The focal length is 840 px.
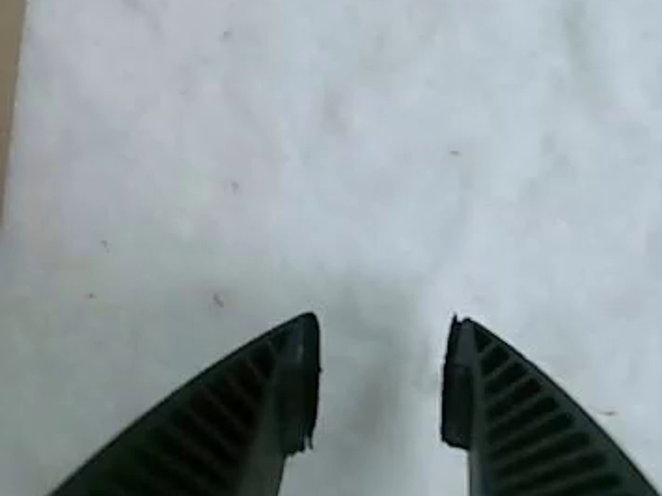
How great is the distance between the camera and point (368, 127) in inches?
7.61

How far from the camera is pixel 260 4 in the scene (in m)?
0.195

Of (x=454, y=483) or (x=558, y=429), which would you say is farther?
(x=454, y=483)

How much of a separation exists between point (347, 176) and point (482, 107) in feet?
0.117

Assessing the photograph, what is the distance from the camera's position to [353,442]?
0.187 meters

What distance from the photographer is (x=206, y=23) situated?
0.195 meters

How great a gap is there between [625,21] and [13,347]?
0.159 meters

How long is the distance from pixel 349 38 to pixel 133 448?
120mm

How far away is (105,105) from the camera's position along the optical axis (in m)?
0.193

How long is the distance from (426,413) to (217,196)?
0.068 meters

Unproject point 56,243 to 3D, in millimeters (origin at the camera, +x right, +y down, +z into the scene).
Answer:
(-60, -1, 190)

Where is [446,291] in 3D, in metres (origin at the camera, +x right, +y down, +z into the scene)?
(0.026, 0.010, 0.191)

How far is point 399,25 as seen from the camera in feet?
0.642

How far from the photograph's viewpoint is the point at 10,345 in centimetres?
18.7

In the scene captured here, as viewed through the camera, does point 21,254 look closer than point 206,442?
No

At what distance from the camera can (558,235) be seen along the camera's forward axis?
193 millimetres

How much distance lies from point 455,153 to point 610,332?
5.5 cm

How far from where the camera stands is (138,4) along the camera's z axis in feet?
0.639

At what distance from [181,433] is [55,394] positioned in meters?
0.088

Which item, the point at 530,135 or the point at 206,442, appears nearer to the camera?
the point at 206,442

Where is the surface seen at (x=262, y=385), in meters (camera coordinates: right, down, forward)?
(-0.010, 0.020, 0.123)
